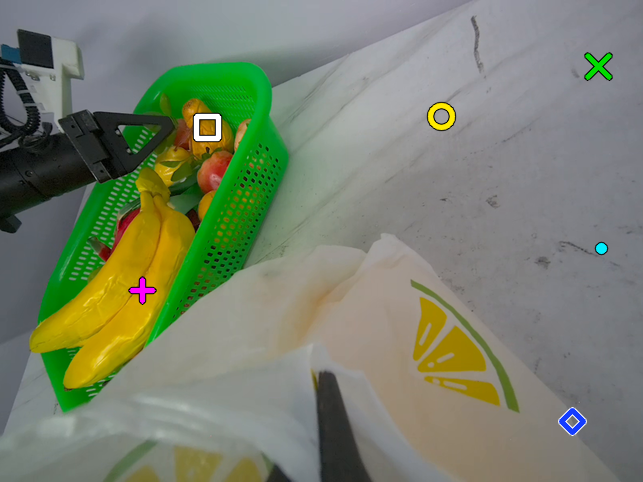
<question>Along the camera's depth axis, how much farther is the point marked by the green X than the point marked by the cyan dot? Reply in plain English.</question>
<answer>By about 1.1 inches.</answer>
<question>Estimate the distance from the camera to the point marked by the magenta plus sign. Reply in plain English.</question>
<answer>About 9.7 inches from the camera.</answer>
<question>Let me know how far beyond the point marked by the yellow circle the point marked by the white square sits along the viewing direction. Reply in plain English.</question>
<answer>The point marked by the white square is 3.2 inches farther back.</answer>
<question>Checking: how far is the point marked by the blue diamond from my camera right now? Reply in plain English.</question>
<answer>Maybe 6.9 inches.</answer>
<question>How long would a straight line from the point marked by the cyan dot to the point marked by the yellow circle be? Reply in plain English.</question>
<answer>The distance is about 6.3 inches.</answer>
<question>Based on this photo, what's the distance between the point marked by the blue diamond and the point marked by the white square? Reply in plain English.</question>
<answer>Around 16.8 inches.</answer>
